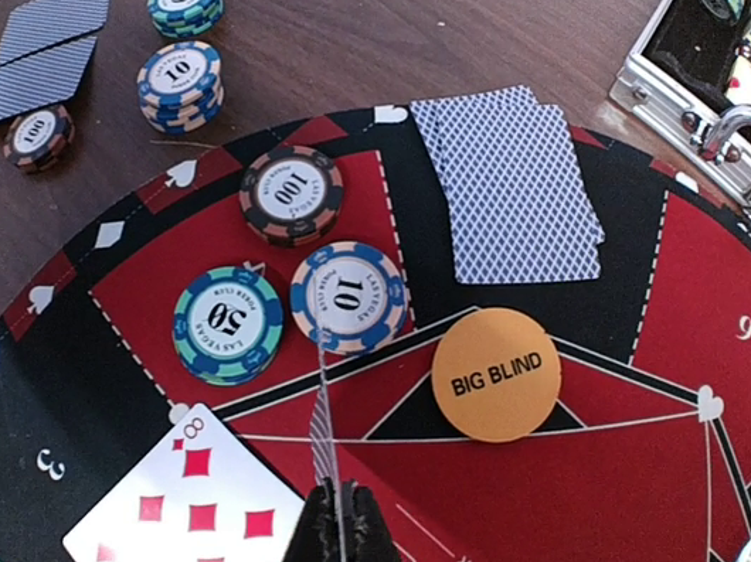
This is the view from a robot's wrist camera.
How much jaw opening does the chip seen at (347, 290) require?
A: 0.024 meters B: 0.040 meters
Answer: B
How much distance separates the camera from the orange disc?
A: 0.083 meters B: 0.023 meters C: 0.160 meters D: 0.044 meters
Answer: C
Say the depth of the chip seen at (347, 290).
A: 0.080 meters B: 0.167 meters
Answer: B
